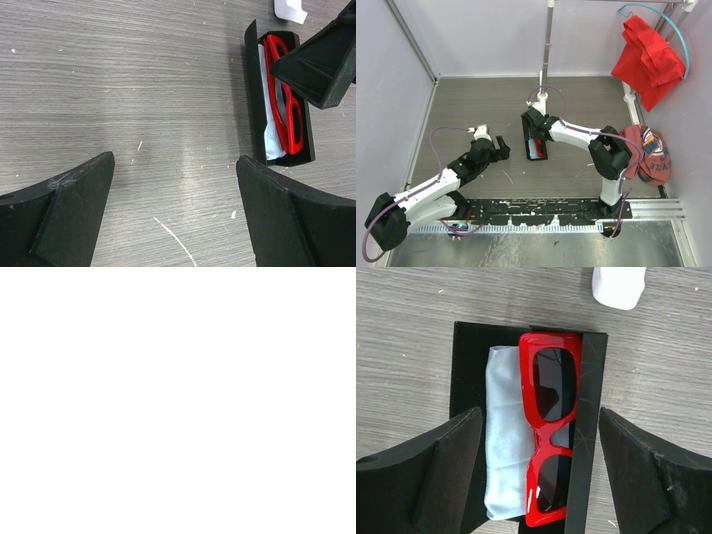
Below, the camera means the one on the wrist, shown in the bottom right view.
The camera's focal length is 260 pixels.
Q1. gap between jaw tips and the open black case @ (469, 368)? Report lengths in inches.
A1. Close to 2.0 inches.

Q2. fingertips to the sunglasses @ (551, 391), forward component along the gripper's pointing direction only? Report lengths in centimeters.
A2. Looks like 2.1 centimeters.

